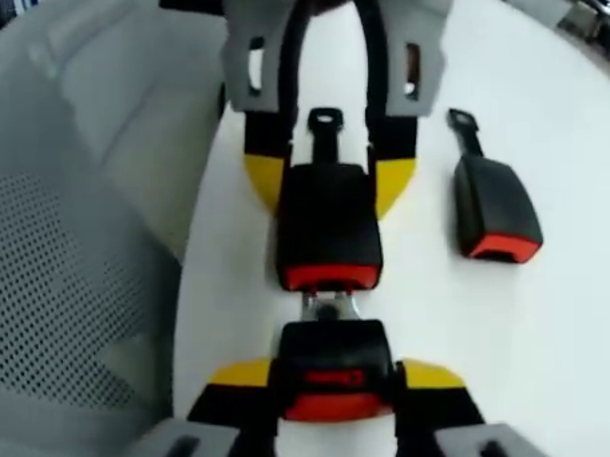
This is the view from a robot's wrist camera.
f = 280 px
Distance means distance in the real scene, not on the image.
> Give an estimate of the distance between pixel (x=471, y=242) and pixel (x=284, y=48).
Approx. 0.138 meters
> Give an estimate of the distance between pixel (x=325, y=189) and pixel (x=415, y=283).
Approx. 0.072 meters
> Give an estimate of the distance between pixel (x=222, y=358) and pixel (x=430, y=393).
Approx. 0.101 meters
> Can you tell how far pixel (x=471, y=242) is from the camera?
Approx. 0.141 meters
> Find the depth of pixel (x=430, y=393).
Approx. 0.072 meters
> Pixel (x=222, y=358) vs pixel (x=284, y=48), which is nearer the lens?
Pixel (x=284, y=48)
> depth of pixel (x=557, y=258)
Approx. 0.146 meters
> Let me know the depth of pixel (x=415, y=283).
Approx. 0.146 meters
